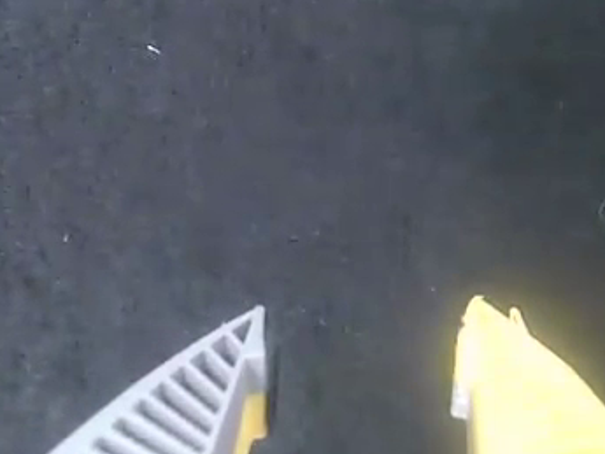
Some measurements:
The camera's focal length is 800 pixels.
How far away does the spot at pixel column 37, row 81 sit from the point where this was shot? About 23.0 cm.
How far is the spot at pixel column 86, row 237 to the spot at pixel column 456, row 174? About 10.9 cm.
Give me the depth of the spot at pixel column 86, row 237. About 23.6 cm.
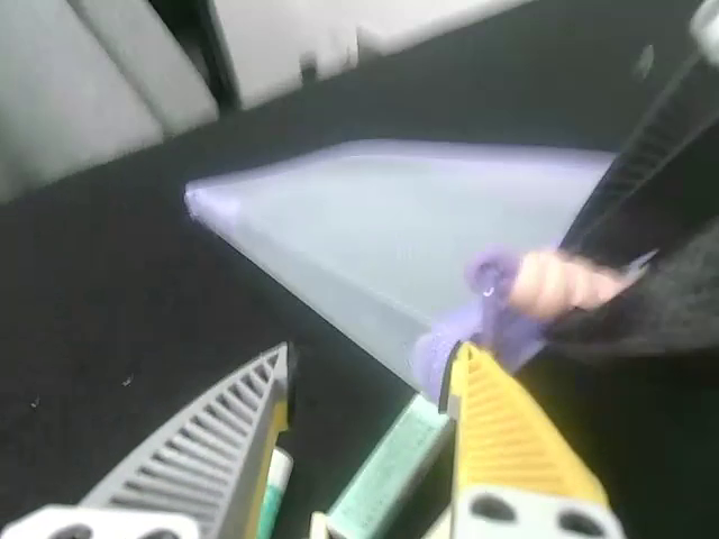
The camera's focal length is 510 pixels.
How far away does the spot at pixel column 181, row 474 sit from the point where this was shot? About 8.4 cm.
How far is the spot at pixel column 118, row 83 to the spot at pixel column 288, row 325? About 34.5 cm.
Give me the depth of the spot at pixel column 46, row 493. About 21.0 cm.
